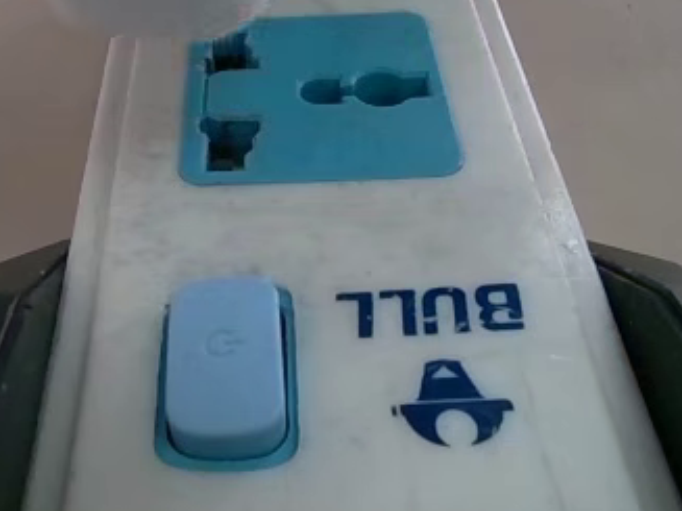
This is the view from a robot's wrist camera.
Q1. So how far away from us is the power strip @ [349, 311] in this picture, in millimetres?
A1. Looks like 81 millimetres.

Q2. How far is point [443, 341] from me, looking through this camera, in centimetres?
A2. Depth: 7.8 centimetres.

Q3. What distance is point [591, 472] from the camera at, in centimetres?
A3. Its depth is about 7.3 centimetres.

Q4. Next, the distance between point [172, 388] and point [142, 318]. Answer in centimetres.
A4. Close to 1.1 centimetres.

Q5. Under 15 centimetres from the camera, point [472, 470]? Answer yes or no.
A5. Yes

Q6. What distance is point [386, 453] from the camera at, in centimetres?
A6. It's roughly 7.4 centimetres from the lens.

